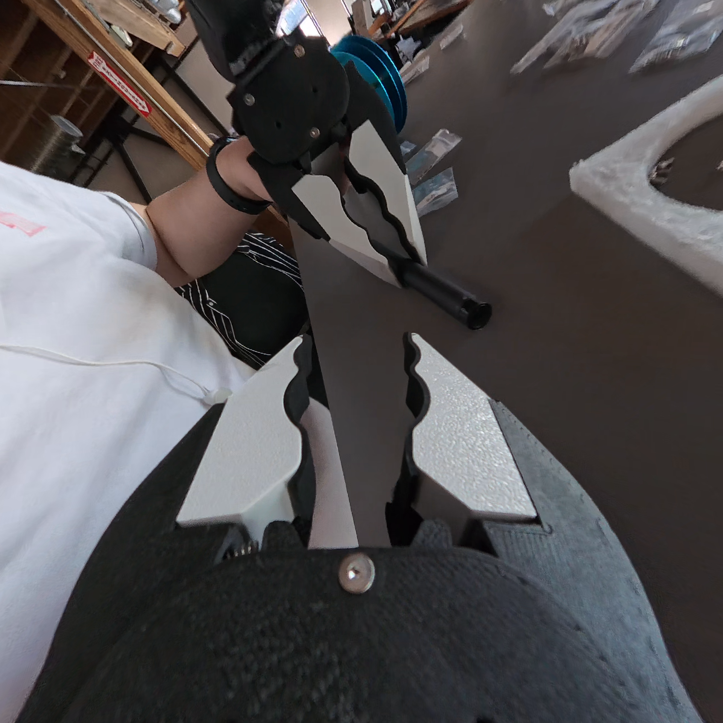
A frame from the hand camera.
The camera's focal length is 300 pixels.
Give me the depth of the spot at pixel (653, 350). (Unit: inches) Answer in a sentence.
The camera is 4.7 inches from the spot at pixel (653, 350).
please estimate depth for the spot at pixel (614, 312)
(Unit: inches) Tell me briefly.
5.3 inches.
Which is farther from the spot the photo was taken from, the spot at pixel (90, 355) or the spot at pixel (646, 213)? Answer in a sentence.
It would be the spot at pixel (90, 355).
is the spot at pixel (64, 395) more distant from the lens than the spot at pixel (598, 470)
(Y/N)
Y.
